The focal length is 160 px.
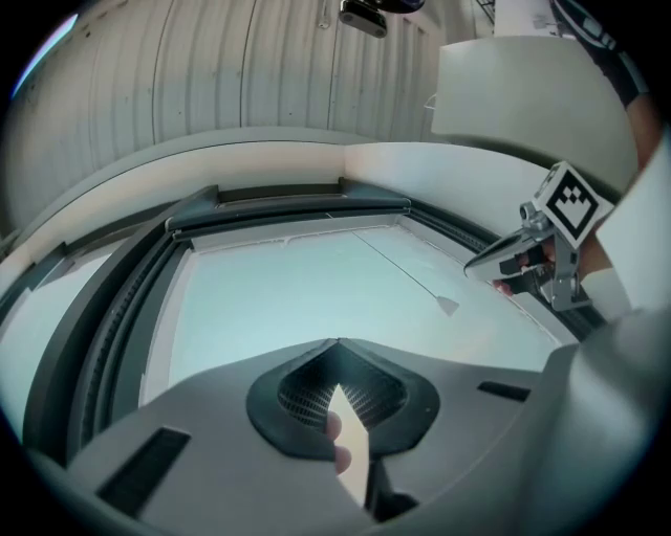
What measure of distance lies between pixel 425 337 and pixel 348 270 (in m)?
0.205

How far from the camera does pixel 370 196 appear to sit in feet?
2.790

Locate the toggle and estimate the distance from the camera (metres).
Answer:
(448, 305), 0.278 metres

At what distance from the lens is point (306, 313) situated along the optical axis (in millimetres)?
251

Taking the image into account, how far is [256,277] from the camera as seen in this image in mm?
311

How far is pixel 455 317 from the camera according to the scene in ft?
0.827

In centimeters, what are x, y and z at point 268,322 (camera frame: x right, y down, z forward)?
(-10.5, 9.0, 22.8)

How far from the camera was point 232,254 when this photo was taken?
0.371 m

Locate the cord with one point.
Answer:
[407, 272]

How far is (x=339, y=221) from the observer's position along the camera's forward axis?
0.517 metres

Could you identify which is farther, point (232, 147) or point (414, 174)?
point (232, 147)

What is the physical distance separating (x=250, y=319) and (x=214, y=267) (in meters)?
0.198

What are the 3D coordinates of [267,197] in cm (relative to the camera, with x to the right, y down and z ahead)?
(-46.0, -46.1, 96.8)

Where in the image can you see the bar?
(283, 199)

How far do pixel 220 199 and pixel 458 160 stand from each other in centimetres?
125.1

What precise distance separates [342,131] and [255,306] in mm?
1587

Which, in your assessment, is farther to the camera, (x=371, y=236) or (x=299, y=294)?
(x=371, y=236)

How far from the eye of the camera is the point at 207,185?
0.782 m

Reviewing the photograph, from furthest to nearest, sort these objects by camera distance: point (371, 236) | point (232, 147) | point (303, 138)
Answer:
point (303, 138), point (232, 147), point (371, 236)

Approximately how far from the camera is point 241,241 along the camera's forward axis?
411mm
